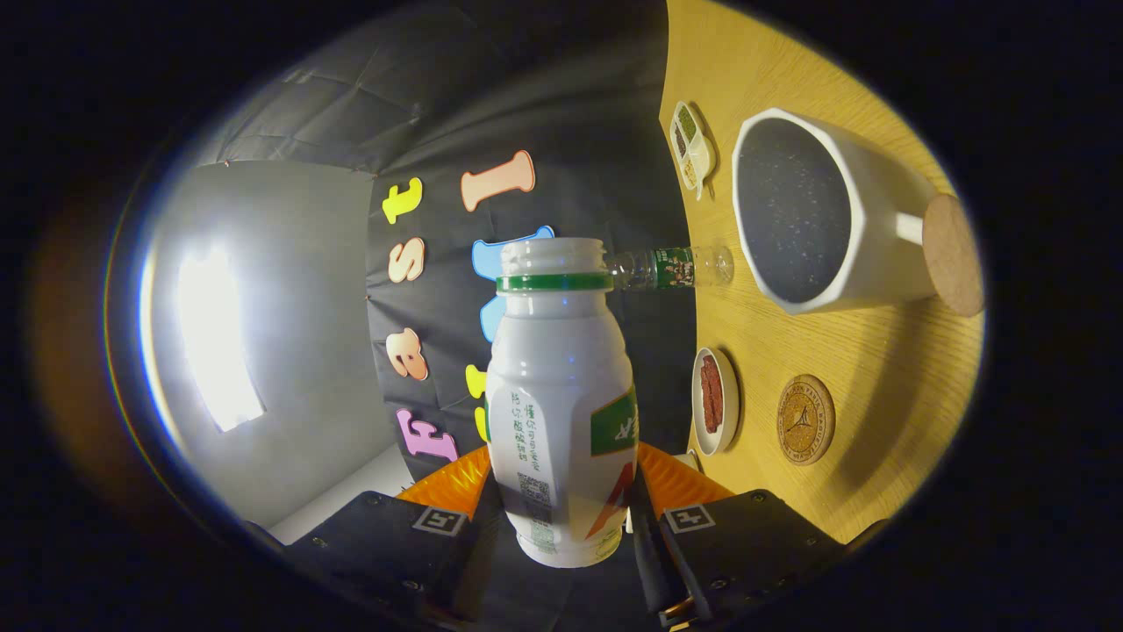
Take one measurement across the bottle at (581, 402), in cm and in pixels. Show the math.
True size ~ 4.9 cm
Endpoints: (487, 402), (635, 402)
Apparent size = 635 - 487 = 148 px
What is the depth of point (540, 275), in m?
0.082
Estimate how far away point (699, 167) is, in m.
0.357
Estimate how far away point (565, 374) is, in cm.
8.1
